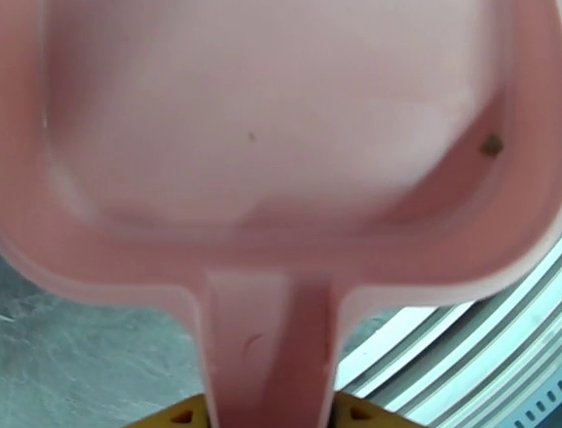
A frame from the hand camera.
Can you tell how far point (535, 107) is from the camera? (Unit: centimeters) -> That's 7.9 cm.
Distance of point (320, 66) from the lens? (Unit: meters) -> The depth is 0.088 m.
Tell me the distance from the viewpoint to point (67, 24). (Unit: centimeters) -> That's 8.4 cm.
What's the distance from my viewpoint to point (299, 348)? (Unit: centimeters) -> Somewhere near 6.5 cm.
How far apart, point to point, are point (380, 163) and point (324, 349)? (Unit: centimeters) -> My estimate is 4.6 cm.
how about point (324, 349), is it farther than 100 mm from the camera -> No.
